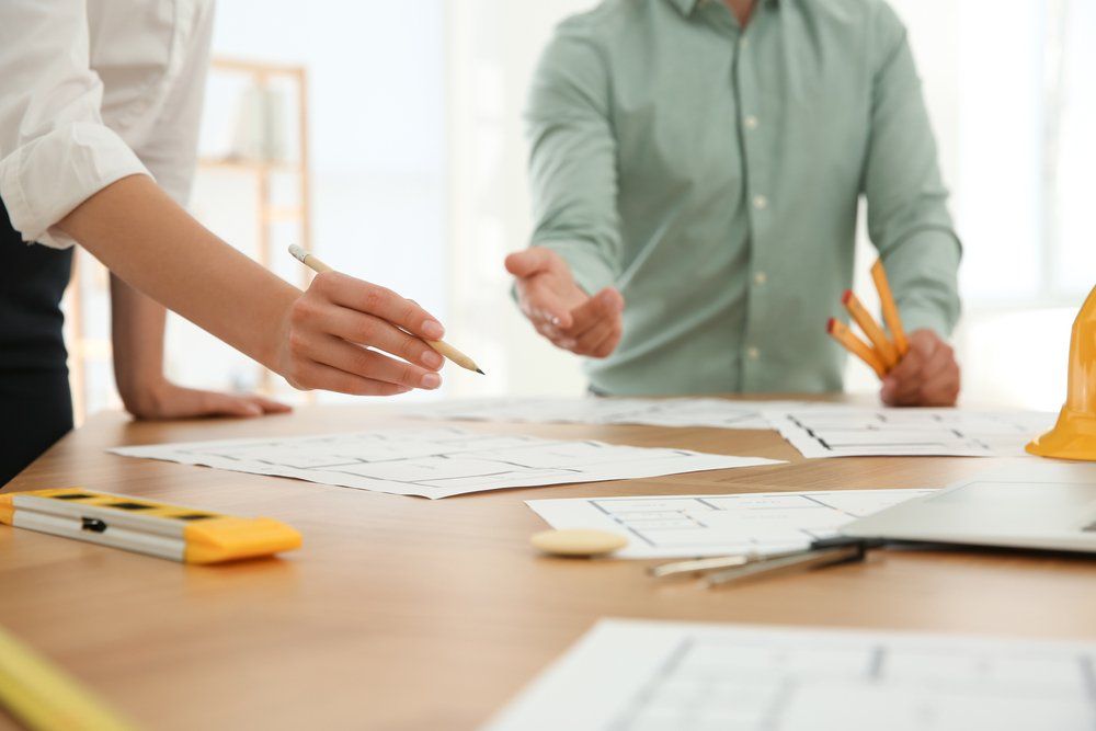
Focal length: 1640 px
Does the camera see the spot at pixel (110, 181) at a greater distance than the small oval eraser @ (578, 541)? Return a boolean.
True
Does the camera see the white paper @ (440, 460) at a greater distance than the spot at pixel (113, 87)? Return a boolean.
False
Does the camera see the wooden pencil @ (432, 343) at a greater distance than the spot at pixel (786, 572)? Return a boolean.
True
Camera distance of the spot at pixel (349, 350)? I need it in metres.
Around 1.093 metres.
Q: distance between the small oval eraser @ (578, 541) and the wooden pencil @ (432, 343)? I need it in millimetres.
Around 248 millimetres.
